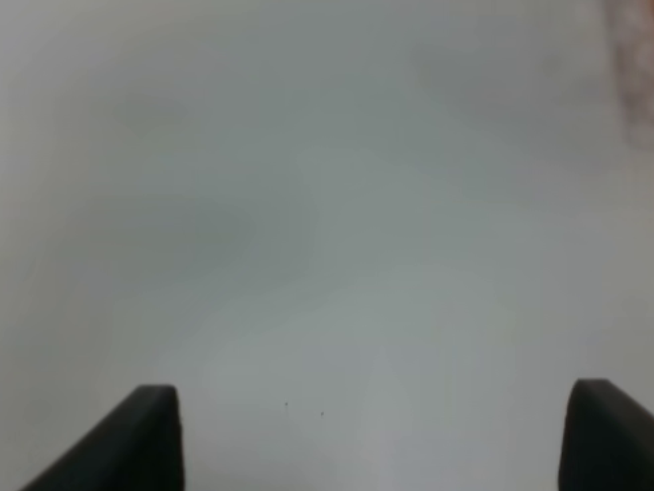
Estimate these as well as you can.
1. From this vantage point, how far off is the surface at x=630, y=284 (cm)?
41.0 cm.
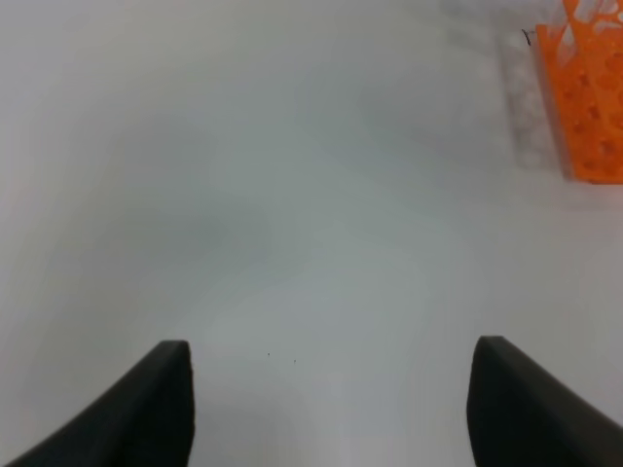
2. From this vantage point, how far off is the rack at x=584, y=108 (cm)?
45.6 cm.
